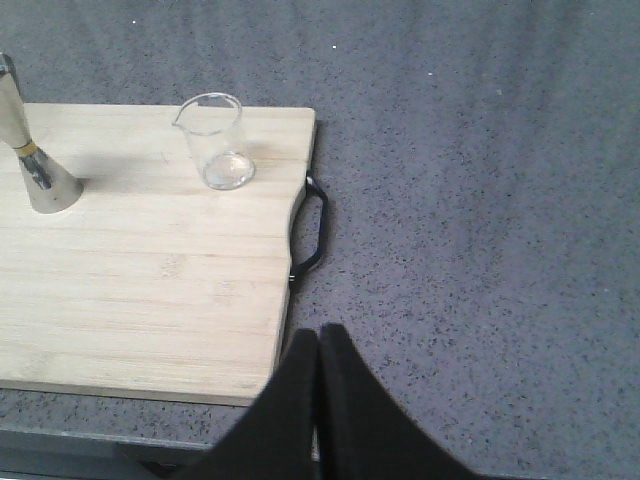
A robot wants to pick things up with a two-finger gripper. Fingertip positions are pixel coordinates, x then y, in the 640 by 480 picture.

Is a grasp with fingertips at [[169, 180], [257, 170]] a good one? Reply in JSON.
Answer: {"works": false, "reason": "slips"}

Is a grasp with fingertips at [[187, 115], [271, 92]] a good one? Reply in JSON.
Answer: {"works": false, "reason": "misses"}

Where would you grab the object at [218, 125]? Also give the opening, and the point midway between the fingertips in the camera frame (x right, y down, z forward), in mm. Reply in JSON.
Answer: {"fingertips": [[168, 153], [260, 129]], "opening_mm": 74, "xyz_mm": [-86, -70, 390]}

